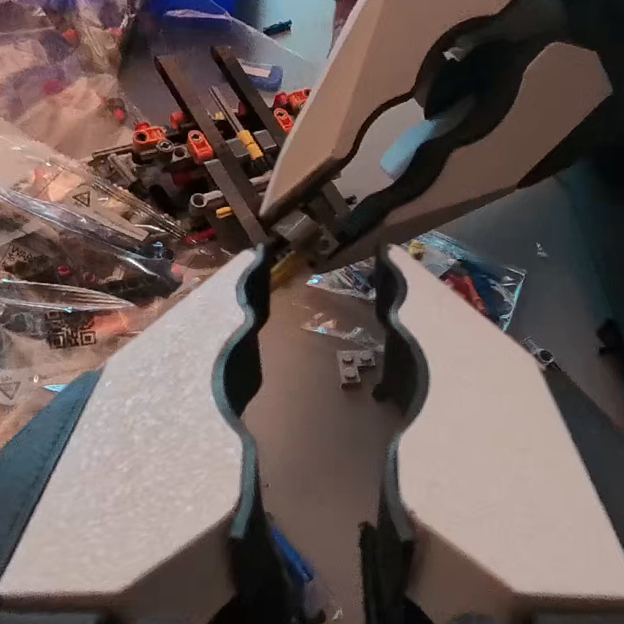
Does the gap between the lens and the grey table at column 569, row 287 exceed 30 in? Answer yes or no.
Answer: no
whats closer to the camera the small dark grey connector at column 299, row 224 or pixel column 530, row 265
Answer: the small dark grey connector at column 299, row 224
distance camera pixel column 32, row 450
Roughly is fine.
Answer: 3 in
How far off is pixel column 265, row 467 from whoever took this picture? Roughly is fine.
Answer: 9 in
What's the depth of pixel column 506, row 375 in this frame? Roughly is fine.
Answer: 4 in
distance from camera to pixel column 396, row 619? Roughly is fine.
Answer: 7 in
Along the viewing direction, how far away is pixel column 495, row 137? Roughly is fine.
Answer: 6 in
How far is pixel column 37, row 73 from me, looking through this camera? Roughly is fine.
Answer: 13 in
